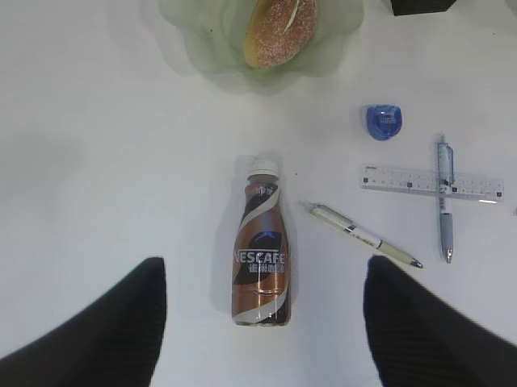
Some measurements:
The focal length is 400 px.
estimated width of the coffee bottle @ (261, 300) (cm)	5.1
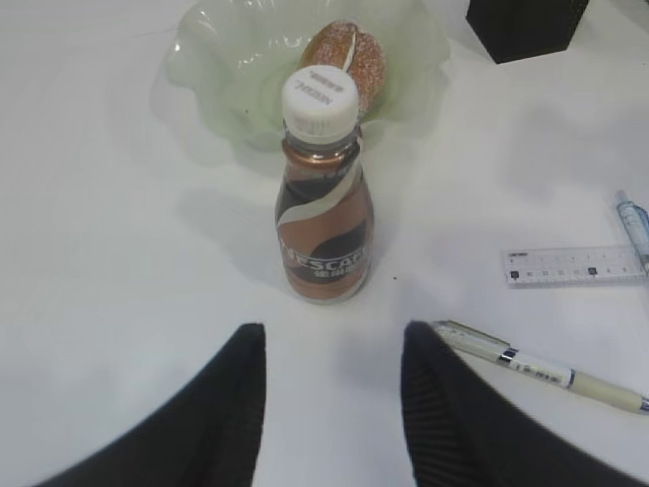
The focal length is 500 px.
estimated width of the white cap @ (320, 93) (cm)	3.1
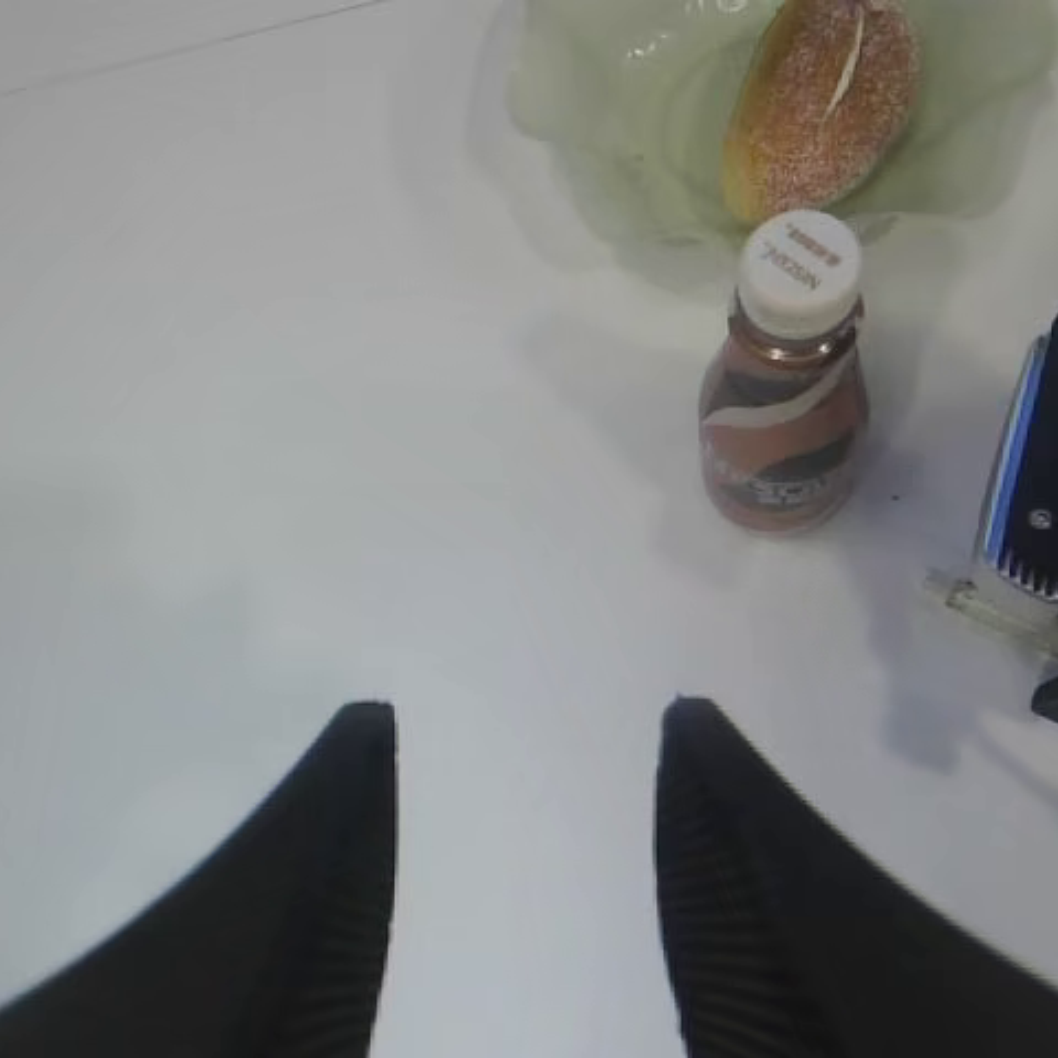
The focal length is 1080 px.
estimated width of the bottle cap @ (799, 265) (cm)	3.0
